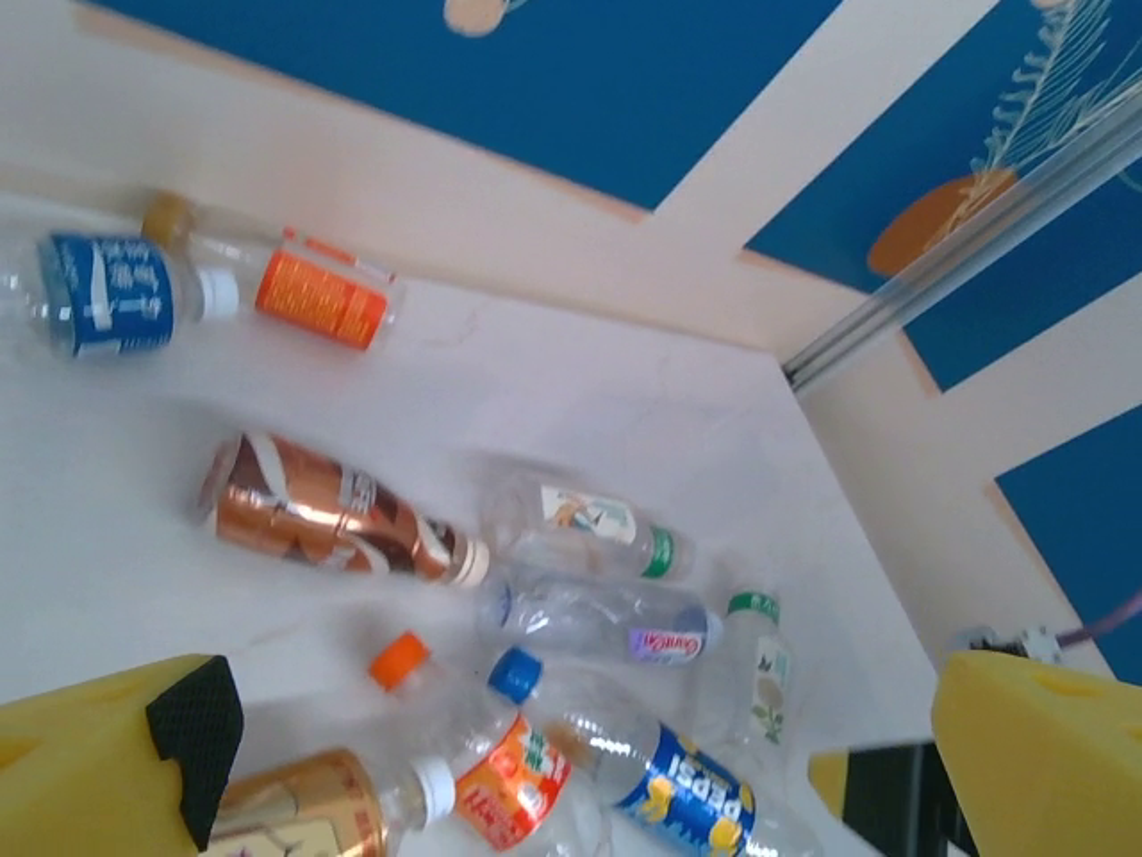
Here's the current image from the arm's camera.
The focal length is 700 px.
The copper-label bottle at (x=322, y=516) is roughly 5.1 centimeters across.
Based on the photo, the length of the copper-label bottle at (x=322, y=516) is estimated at 16.3 centimeters.
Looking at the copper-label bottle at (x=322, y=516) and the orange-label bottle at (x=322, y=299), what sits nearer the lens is the copper-label bottle.
